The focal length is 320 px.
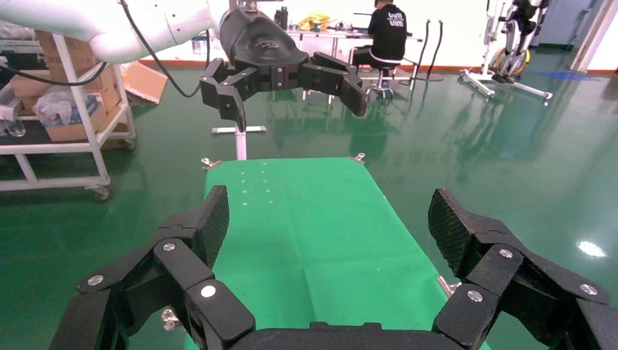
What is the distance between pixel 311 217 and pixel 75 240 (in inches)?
63.02

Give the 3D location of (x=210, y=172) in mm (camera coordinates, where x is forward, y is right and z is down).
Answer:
(1211, -384, -23)

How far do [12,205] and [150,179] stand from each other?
847 millimetres

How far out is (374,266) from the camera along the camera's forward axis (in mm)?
824

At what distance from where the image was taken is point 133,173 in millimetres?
2417

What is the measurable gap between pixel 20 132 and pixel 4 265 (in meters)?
0.815

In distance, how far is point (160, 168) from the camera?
2.490 metres

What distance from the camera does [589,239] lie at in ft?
6.917

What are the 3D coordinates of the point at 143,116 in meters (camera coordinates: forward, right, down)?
(3.356, -1.783, -0.660)

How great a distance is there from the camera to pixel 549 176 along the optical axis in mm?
2753

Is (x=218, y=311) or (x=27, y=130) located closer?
(x=218, y=311)

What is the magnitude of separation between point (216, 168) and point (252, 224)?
0.376 meters

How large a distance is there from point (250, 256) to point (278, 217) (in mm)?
179

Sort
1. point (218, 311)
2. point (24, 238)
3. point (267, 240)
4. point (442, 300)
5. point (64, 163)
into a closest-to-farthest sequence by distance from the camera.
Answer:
point (218, 311), point (442, 300), point (267, 240), point (24, 238), point (64, 163)

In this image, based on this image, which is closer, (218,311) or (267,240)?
(218,311)

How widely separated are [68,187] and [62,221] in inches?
15.90

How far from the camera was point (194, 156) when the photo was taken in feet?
8.680

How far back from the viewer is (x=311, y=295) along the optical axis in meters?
0.746

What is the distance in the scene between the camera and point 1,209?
204.1 cm

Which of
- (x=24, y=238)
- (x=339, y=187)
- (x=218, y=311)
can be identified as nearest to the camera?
(x=218, y=311)

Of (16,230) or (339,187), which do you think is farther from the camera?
(16,230)

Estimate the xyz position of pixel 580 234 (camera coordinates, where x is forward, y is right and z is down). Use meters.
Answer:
(2.151, 1.841, 0.382)

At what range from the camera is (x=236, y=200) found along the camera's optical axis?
106.0 cm
